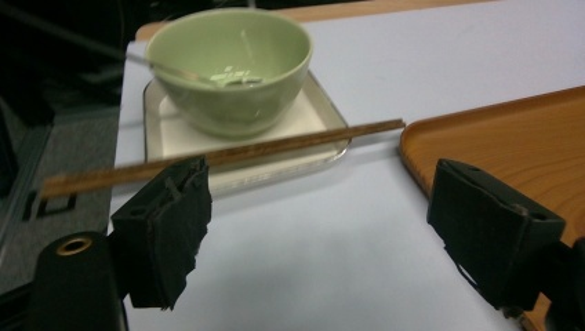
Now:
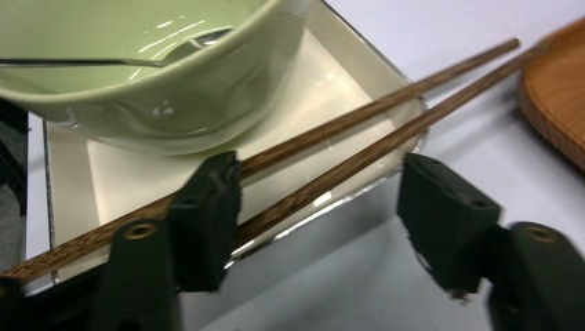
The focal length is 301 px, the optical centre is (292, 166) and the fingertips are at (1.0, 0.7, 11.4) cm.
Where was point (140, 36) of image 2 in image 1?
[213, 70]
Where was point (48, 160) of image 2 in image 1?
[146, 121]
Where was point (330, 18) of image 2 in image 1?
[314, 88]
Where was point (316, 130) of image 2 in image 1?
[297, 136]
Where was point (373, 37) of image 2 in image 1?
[336, 101]
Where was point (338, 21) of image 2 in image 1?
[318, 90]
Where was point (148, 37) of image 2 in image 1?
[217, 72]
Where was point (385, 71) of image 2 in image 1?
[337, 119]
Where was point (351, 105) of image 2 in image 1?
[317, 132]
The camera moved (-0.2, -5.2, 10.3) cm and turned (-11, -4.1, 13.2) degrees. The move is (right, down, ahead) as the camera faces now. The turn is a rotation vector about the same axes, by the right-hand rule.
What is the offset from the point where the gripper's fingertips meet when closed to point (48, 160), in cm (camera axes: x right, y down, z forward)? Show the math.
Match in image 1: (146, 121)
Lens distortion: small
Corrected for the turn = (146, 121) rotated by (11, 4.1, -13.2) degrees = (154, 96)
Disparity in x = 154 − 48 = 106 px
Pixels from centre = 154 − 292 = -138 px
Depth = (focal length × move right − pixels from centre × move ahead) / disparity = (301 × (-0.2) − (-138) × 10.3) / 106 = (-60.2 − (-1421.4)) / 106 = 1361.2 / 106 = 12.8 cm
Right of the camera = (x − centre x) × depth / focal length = (48 − 292) × 12.8 / 301 = -10.4 cm
Down from the camera = (y − centre y) × depth / focal length = (160 − 166) × 12.8 / 301 = -0.3 cm
From the fingertips = (right, down, depth) − fingertips = (-10.4, -0.3, 12.8) − (1.0, 0.7, 11.4) = (-11.4, -1.0, 1.4) cm
Would closing now pinch that exact spot? no
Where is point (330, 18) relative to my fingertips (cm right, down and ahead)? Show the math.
Match in image 1: (314, 88)
Lens distortion: small, but there's too little parallax to triangulate reliably
Estimated depth ≈ 14.7 cm
Right of the camera = (x − centre x) × depth / focal length = (330 − 292) × 14.7 / 301 = 1.9 cm
Down from the camera = (y − centre y) × depth / focal length = (18 − 166) × 14.7 / 301 = -7.2 cm
From the fingertips = (right, down, depth) − fingertips = (1.9, -7.2, 14.7) − (1.0, 0.7, 11.4) = (0.9, -7.9, 3.3) cm
Would closing now pinch that exact spot? no
